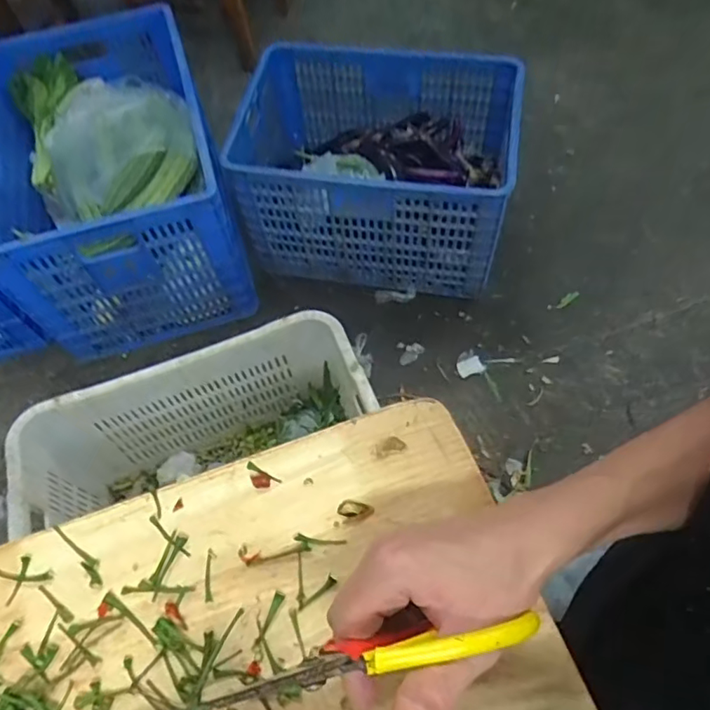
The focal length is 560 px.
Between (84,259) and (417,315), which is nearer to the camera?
(84,259)

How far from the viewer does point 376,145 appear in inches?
56.78

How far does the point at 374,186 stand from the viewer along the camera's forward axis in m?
1.124

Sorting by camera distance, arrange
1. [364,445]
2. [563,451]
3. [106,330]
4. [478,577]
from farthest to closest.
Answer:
[106,330], [563,451], [364,445], [478,577]

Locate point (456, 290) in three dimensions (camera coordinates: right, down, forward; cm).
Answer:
(24.6, -15.8, 137.0)

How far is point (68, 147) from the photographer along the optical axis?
1.287 meters

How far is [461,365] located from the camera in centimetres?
130.0

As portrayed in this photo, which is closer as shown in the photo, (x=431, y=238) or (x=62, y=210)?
(x=431, y=238)

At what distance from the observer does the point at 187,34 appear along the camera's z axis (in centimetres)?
192.6

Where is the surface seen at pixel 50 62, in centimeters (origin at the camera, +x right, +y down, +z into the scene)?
(-74.3, -71.4, 137.5)

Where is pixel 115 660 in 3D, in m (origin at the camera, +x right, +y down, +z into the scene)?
(-0.156, 0.199, 0.368)

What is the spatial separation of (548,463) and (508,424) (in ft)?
0.378

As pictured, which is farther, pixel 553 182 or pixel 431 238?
pixel 553 182

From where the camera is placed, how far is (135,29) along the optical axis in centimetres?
140.7

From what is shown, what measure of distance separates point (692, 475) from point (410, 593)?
190 millimetres

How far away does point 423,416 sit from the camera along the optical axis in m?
0.436

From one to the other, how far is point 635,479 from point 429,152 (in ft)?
4.054

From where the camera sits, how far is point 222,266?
123.9cm

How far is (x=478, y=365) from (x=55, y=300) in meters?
0.921

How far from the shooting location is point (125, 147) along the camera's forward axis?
1.258 m

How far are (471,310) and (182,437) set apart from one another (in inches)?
28.61

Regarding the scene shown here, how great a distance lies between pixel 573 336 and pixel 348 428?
1.010m

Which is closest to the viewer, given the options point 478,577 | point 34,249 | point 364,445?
point 478,577
